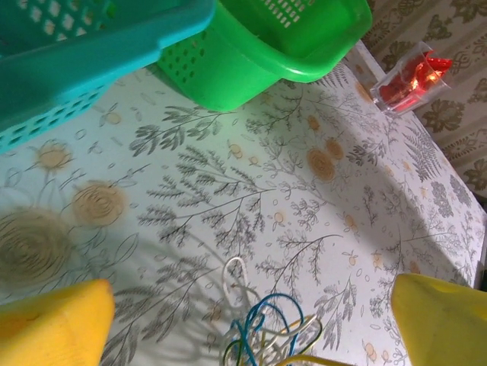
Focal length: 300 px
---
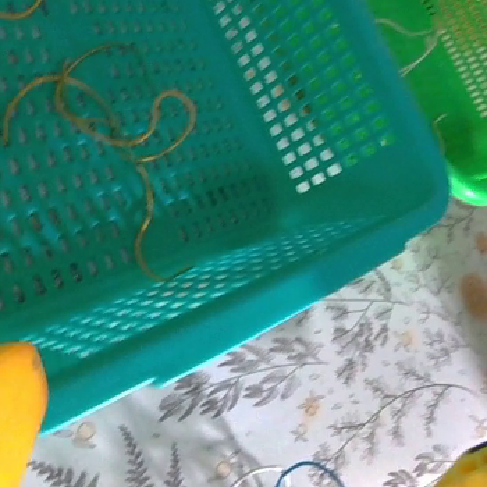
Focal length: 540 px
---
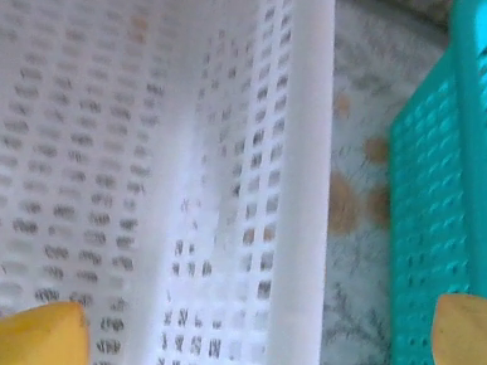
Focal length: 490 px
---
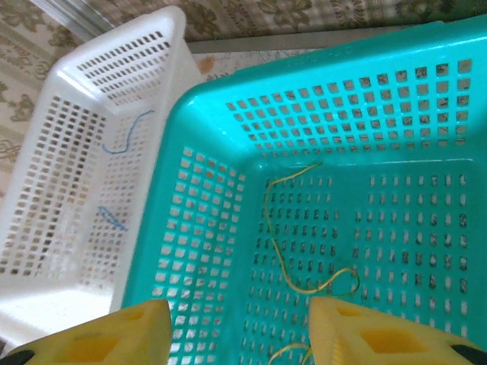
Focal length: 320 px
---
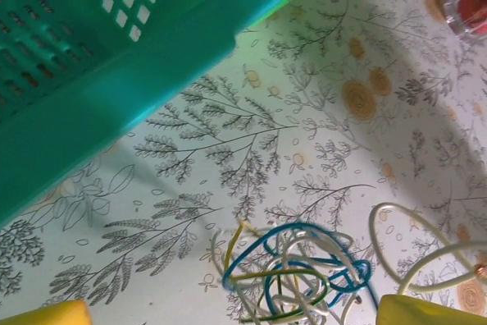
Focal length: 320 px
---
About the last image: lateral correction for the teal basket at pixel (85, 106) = left 34 mm
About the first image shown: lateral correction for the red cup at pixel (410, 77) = right
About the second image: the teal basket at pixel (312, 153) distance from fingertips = 255 mm
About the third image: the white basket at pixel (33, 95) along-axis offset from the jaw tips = 161 mm
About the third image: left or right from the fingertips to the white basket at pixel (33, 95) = left
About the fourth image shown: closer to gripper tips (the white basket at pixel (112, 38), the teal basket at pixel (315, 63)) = the teal basket
